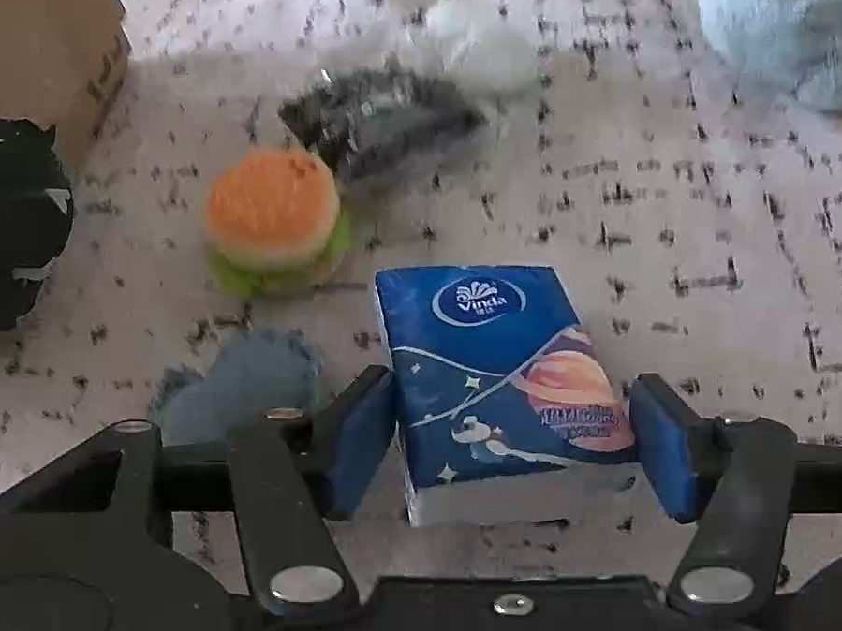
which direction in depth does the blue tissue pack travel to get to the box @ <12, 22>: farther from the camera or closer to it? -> Farther.
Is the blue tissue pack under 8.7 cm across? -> Yes.
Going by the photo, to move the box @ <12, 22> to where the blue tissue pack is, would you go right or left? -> Right.
